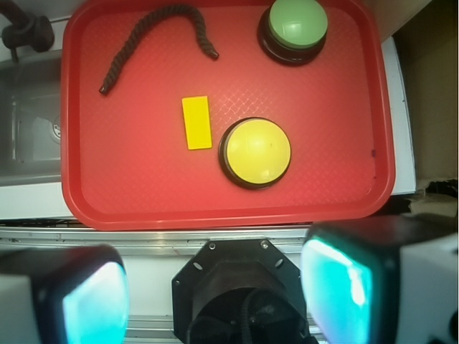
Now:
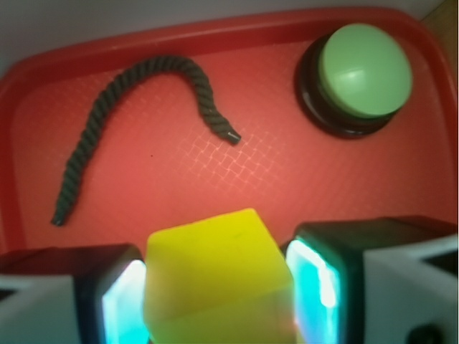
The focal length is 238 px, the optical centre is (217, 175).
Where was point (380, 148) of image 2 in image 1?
[309, 75]
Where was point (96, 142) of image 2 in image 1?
[133, 49]
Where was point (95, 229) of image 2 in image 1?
[124, 99]
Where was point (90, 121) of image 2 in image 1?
[131, 35]
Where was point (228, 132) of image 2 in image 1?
[211, 50]
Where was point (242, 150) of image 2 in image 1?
[219, 64]
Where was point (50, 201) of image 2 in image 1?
[100, 80]
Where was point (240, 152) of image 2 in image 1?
[218, 64]
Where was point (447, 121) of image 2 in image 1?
[365, 65]
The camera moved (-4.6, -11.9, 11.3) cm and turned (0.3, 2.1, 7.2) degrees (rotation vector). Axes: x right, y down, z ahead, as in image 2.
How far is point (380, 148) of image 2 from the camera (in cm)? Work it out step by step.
Same point in image 1: (309, 75)
Lens distortion: too large to triangulate
Depth ≈ 19.2 cm
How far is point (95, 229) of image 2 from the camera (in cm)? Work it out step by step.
Same point in image 1: (124, 99)
Lens distortion: small
With the camera's turn undone = (124, 99) rotated by (-0.3, -2.1, -7.2) degrees = (105, 112)
Shift in y = 112 - 229 = -117 px
Pixels from centre = 112 - 175 = -63 px
Depth = (focal length * move down - pixels from centre * move ahead) / shift = (238 * (-11.9) - (-63) * 11.3) / (-117) = (-2832.2 - (-711.9)) / (-117) = -2120.3 / (-117) = 18.1 cm
